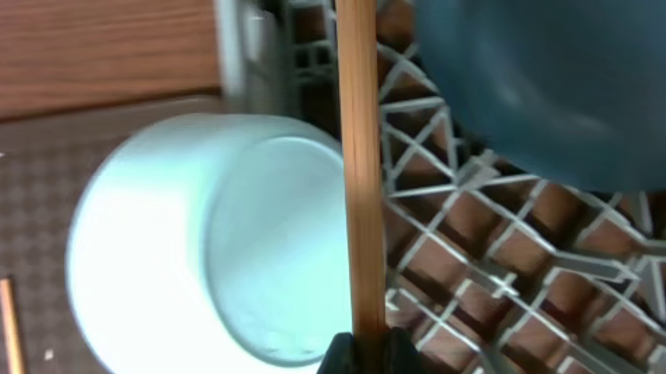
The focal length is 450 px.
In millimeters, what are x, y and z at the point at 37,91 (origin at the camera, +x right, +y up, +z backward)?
(-209, 68, -342)

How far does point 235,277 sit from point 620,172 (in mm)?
172

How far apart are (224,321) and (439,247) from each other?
172 millimetres

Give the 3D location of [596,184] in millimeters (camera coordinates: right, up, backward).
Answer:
(125, 1, -203)

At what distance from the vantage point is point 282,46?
284 millimetres

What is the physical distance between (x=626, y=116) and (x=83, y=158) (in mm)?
328

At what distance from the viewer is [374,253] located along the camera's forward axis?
0.091 m

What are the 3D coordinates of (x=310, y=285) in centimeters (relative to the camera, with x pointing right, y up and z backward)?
(-0.8, -3.6, -16.4)

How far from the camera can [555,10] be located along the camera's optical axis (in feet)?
0.585

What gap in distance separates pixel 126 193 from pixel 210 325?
50mm

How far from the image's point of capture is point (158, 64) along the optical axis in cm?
32.9

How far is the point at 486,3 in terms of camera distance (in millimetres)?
188

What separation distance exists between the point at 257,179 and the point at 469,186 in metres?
0.158

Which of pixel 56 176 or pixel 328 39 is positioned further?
pixel 56 176

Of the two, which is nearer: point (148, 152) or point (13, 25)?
point (148, 152)

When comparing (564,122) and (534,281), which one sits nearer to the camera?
(564,122)

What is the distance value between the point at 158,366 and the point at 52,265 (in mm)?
218

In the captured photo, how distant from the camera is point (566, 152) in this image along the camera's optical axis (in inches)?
7.64

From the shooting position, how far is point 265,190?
0.520 ft

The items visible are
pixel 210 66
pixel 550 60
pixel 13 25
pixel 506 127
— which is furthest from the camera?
pixel 13 25

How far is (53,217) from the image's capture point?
0.327 m

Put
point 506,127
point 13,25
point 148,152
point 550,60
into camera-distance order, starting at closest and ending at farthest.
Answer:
1. point 148,152
2. point 550,60
3. point 506,127
4. point 13,25

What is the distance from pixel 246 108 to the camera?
0.214 metres
